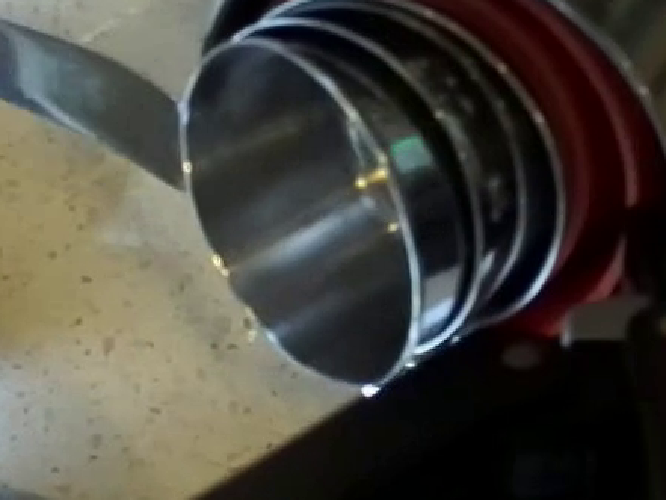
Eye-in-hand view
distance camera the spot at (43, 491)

12.1 inches

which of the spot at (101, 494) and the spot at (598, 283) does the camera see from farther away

the spot at (101, 494)

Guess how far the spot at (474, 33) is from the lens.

5.9 inches

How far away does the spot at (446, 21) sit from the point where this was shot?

5.9 inches

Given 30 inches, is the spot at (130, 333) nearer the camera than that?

yes

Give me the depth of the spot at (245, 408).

10.9 inches

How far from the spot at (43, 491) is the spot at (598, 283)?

7.6 inches

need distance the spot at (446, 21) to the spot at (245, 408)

5.9 inches

